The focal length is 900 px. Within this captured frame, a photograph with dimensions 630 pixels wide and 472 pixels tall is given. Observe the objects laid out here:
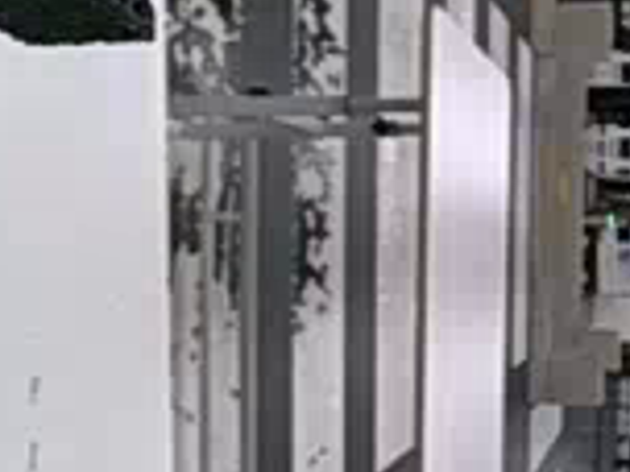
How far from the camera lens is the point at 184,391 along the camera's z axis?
6.922 ft

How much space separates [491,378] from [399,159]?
1.948 metres

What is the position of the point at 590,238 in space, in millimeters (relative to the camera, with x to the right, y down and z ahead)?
(2705, 9, 8570)

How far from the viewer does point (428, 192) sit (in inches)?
50.28

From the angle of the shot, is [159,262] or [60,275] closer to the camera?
[60,275]

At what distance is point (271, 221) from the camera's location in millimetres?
2506

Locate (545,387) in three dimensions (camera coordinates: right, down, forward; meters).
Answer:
(1.691, 1.114, 6.415)

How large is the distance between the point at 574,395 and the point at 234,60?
15.727 feet

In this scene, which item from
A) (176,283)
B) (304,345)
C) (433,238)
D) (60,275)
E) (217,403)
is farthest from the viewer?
(304,345)

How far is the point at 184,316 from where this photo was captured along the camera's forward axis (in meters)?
2.111

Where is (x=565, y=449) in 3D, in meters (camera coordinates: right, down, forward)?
(2.483, 2.126, 8.574)

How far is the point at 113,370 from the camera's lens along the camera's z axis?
0.591 meters

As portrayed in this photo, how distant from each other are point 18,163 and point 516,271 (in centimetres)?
559.0

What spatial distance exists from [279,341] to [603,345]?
499.3cm

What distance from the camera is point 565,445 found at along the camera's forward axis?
336.28 inches

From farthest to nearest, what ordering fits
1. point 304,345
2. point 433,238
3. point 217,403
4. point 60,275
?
1. point 304,345
2. point 217,403
3. point 433,238
4. point 60,275

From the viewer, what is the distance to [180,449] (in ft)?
6.819

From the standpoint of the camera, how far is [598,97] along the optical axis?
8469mm

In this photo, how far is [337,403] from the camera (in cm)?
296.9

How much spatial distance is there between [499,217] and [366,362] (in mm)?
1584

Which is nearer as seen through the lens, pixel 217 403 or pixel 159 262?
pixel 159 262

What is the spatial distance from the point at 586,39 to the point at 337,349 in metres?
4.111
